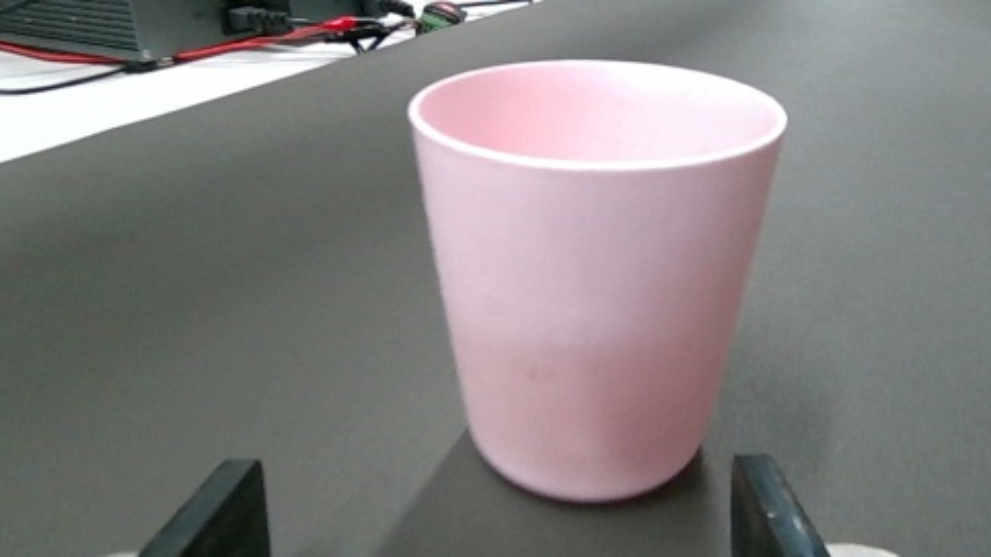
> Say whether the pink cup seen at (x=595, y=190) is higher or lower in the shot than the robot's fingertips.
Higher.
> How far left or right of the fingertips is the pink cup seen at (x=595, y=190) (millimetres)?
17 millimetres right.
